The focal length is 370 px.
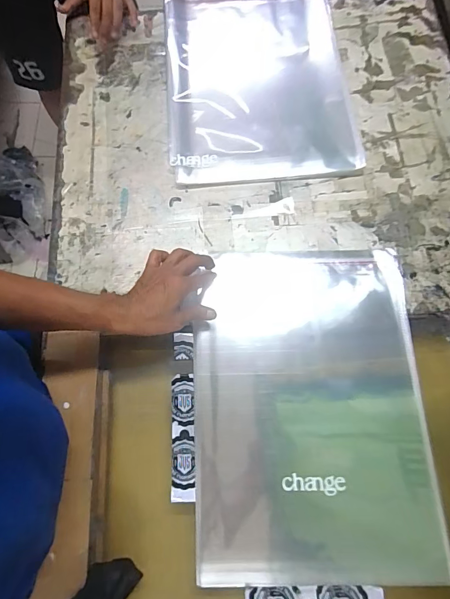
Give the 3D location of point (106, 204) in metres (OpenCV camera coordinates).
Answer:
(-0.199, -0.154, 0.585)

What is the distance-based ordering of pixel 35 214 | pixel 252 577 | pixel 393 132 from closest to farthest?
pixel 252 577
pixel 393 132
pixel 35 214

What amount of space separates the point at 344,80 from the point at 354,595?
764 mm

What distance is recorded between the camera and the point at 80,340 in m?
0.52

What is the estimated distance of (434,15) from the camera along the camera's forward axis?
728 mm

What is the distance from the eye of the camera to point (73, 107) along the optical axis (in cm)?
63.1

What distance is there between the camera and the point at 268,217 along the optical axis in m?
0.60

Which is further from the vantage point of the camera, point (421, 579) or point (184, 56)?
point (184, 56)

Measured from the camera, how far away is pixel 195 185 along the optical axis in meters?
0.60

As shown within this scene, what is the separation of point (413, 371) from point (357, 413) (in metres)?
0.18

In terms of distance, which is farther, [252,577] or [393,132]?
[393,132]

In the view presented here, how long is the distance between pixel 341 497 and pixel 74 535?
450 millimetres

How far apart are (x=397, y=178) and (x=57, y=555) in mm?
724

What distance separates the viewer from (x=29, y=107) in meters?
1.56

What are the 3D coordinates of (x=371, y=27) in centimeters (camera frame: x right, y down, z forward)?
(26.3, -50.7, 72.0)

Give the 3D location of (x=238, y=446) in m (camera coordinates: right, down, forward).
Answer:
(0.019, 0.292, 0.745)

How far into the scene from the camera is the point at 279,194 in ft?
2.02

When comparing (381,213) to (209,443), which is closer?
(381,213)

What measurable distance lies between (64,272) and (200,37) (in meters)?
0.51

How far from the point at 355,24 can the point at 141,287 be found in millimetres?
657

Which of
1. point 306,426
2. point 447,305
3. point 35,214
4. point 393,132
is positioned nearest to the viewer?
point 447,305

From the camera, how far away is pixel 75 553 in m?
0.43

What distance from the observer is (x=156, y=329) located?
463 millimetres
